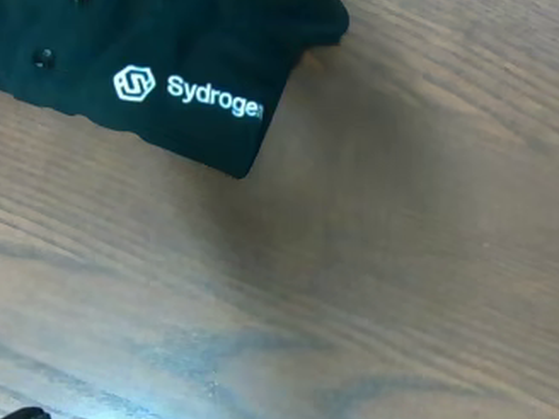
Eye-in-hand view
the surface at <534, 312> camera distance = 36.9 cm.
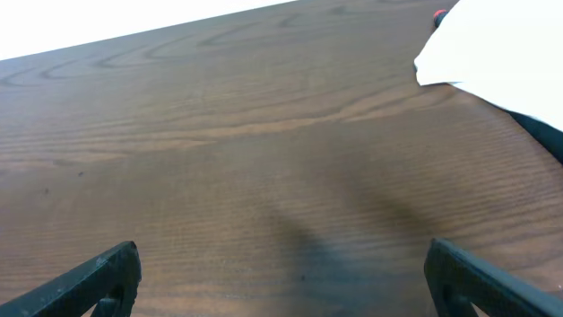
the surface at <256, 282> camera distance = 21.7 cm.
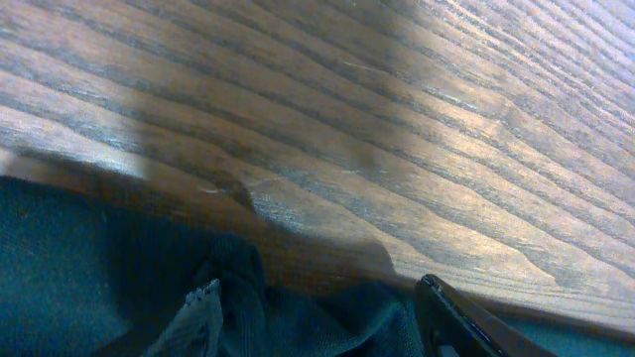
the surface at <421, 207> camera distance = 14.1 cm.
